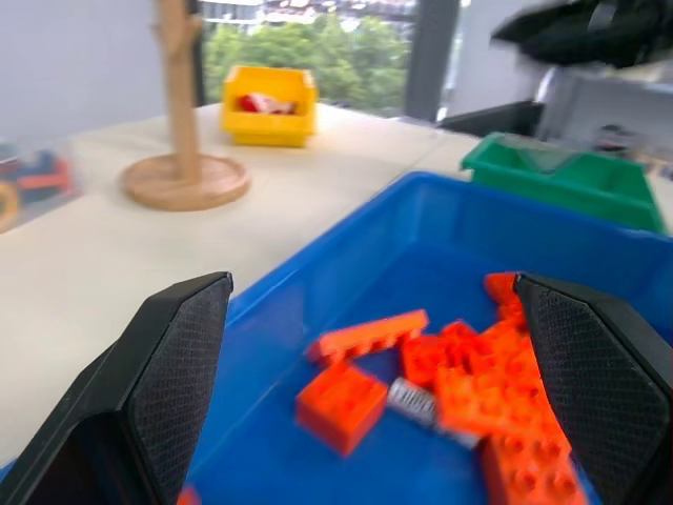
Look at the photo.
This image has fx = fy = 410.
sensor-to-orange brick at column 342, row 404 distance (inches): 7
